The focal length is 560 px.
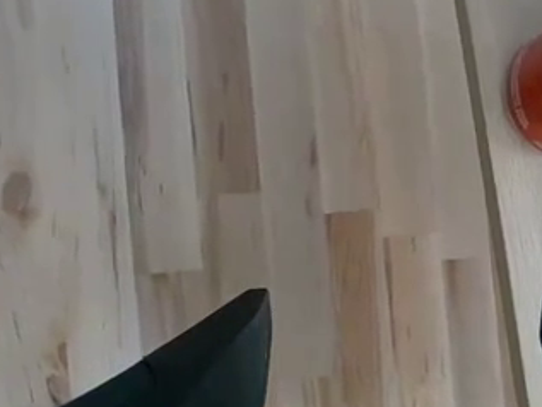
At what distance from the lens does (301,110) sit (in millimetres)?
412

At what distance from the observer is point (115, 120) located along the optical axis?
39.5 centimetres

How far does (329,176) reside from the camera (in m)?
0.41

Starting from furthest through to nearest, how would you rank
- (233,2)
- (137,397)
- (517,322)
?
(233,2), (517,322), (137,397)

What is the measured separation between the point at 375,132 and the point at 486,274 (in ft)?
0.47

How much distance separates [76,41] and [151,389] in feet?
1.21

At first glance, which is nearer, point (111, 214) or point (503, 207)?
point (503, 207)

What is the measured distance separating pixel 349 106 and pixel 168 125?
5.15 inches

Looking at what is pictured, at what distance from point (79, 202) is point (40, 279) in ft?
0.18

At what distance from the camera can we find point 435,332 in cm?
41.4

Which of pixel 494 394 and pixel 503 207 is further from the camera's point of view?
pixel 494 394

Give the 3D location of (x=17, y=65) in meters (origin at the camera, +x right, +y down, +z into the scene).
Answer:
(-0.159, -0.088, 0.389)

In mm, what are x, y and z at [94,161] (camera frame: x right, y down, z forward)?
(-113, -27, 391)

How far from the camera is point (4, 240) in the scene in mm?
380

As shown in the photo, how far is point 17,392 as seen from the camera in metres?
0.38

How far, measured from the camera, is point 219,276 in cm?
39.6

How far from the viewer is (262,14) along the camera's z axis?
0.41 meters

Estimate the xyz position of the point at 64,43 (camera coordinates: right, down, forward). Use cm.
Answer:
(-13.3, -10.5, 39.4)

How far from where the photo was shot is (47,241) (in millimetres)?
384

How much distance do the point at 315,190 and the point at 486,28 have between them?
0.17 meters

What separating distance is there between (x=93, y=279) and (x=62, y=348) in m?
0.05

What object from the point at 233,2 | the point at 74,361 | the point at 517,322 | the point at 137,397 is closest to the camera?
the point at 137,397
